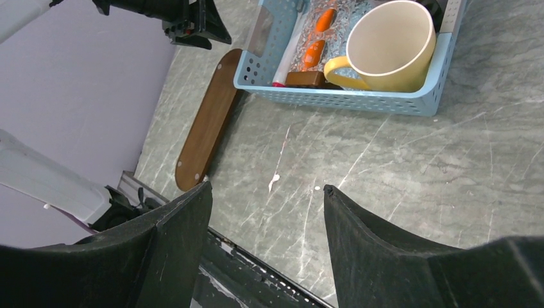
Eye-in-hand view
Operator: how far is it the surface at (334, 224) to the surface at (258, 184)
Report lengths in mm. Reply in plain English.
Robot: 362 millimeters
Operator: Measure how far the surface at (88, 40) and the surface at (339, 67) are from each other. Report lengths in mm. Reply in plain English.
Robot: About 709 millimeters.
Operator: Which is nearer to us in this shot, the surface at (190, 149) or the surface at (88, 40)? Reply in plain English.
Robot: The surface at (190, 149).
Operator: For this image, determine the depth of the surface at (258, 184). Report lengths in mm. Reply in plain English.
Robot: About 473 millimeters from the camera.
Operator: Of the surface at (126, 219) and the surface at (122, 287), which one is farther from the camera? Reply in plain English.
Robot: It's the surface at (126, 219).
